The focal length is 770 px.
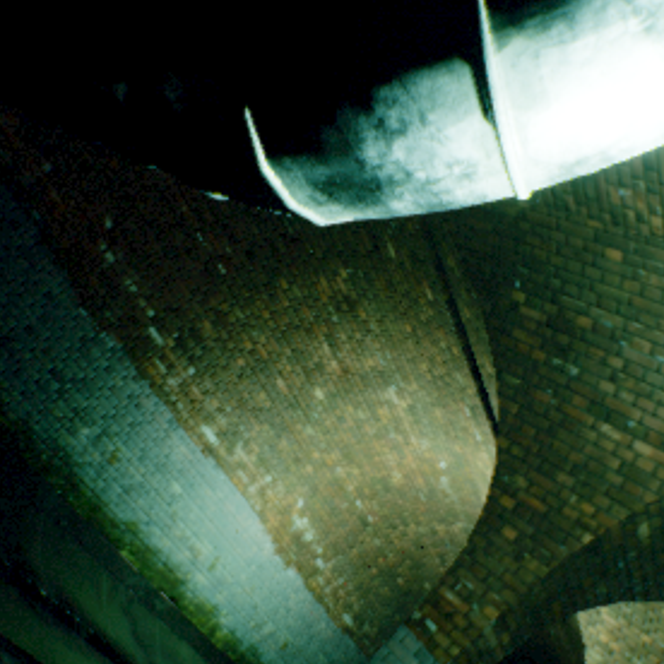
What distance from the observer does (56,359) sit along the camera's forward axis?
8155 mm

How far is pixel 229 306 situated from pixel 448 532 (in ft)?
17.6

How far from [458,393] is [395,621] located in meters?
6.56

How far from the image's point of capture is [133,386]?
346 inches

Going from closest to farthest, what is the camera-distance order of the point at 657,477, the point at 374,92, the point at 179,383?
the point at 374,92
the point at 657,477
the point at 179,383

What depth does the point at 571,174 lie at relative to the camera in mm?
1704

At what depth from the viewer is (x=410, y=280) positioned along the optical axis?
7.68 metres

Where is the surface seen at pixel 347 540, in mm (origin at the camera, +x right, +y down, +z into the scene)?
(239, 3289, 11757)

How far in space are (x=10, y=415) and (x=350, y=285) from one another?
12.8ft

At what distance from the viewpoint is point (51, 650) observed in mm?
6435

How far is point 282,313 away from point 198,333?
3.30 ft

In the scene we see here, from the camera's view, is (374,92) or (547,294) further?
(547,294)

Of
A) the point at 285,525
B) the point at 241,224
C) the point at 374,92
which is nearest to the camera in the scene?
the point at 374,92

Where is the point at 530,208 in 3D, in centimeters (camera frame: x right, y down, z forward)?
(141, -85, 564)

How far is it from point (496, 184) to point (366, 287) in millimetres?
6848

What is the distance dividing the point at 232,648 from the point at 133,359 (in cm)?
525

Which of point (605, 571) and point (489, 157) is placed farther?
point (605, 571)

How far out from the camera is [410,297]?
793 cm

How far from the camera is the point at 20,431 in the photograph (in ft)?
26.8

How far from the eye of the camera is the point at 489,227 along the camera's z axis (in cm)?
608

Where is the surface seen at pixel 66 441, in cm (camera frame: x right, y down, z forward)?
(-300, 126, 853)

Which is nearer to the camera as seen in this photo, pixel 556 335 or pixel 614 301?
pixel 614 301

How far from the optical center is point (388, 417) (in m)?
10.1
